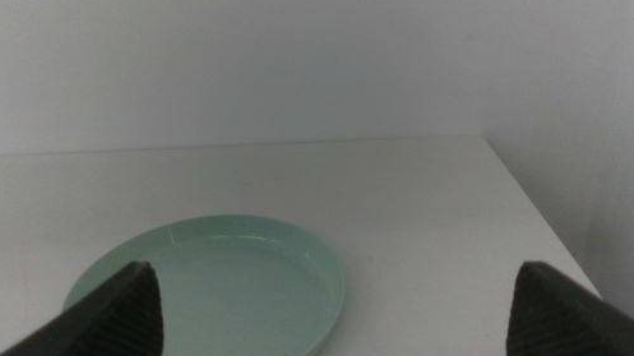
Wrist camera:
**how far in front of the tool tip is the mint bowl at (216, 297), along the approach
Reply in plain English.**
The mint bowl at (216, 297): 24.9 cm.

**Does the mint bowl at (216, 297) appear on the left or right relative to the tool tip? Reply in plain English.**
I'm going with left.

